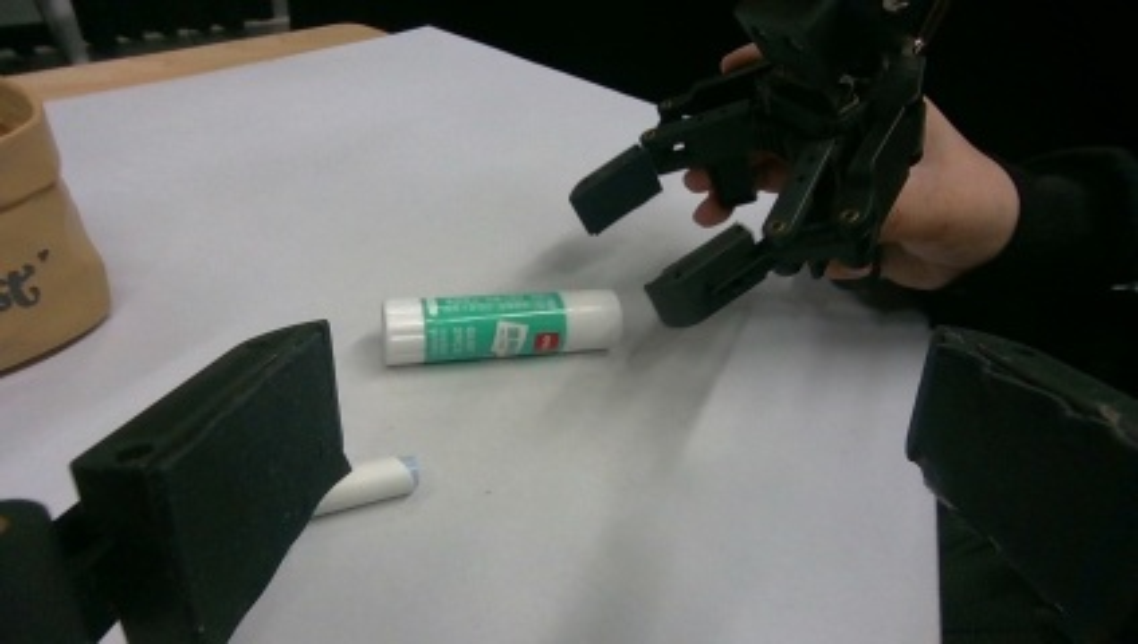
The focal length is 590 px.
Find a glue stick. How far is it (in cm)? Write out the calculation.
Pixel: (471, 328)
Opposite edges: (385, 332), (621, 321)
Span in the image = sqrt((621 - 385)^2 + (332 - 321)^2) = 236 px
Real span: about 9.5 cm
Distance from the camera = focal length * real span / span in the image = 590 * 9.5 / 236 = 23.8 cm
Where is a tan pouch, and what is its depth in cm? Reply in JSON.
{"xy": [52, 272], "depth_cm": 18.9}
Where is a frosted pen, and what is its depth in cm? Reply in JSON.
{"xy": [382, 478], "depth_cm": 17.9}
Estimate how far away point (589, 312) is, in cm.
24.2
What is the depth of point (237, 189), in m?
0.304
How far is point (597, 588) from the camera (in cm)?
17.6
